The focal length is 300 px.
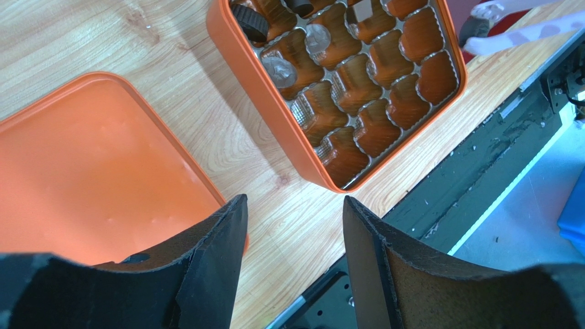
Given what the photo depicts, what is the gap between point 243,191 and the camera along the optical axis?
0.270 meters

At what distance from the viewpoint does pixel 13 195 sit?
7.81 inches

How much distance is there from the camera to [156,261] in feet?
0.227

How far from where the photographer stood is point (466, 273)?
0.189ft

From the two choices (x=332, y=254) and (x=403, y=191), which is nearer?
(x=332, y=254)

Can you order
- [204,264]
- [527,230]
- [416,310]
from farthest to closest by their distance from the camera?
1. [527,230]
2. [204,264]
3. [416,310]

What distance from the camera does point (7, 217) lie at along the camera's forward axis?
0.653 ft

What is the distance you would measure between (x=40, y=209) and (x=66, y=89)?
0.085 m

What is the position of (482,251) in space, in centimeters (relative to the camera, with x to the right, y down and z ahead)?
(27.5, 12.3, 43.4)

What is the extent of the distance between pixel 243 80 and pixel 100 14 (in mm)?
107

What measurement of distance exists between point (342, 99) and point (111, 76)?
196mm

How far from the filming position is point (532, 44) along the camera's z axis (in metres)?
0.421

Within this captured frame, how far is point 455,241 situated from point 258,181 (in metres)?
0.298

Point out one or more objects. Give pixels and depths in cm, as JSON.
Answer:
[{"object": "box", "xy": [274, 103], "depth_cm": 21.9}, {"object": "orange lid", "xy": [90, 171], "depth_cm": 21.5}]

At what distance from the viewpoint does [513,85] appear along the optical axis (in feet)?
1.367

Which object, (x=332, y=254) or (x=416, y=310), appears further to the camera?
(x=332, y=254)

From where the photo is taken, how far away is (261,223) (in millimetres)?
283

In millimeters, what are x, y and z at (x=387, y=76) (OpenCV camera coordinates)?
(89, -89, 289)
